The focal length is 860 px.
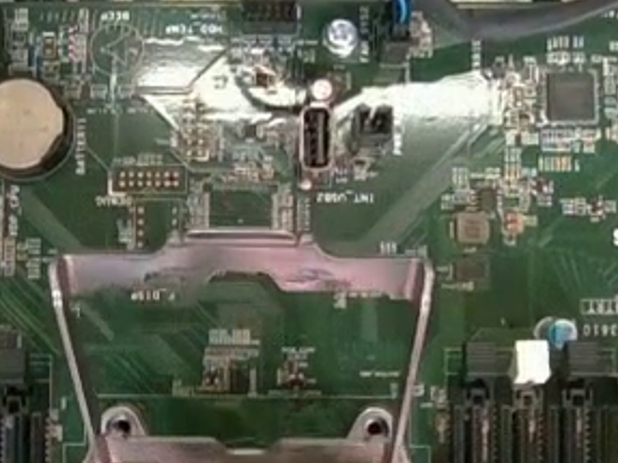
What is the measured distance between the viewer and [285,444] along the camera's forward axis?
18.1 cm

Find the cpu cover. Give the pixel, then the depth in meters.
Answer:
(237, 272), 0.189 meters

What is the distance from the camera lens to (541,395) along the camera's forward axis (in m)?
0.176

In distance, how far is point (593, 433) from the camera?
181mm

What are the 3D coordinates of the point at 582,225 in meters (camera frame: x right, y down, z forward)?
(0.060, -0.001, 0.194)

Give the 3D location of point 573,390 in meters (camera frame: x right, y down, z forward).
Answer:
(0.054, 0.033, 0.175)

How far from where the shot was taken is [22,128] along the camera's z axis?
0.187 meters

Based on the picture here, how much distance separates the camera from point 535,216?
0.194 meters

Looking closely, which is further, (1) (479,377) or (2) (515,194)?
(2) (515,194)

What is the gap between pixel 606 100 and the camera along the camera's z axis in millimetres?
199

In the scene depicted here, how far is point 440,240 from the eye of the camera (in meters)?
0.192

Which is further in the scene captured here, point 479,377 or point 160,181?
point 160,181

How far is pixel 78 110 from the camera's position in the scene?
0.194m

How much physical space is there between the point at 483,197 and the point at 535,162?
14mm

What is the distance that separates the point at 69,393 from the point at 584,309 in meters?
0.115

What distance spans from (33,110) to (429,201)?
8.9 cm

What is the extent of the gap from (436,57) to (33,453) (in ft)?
0.411

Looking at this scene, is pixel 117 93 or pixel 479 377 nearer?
pixel 479 377
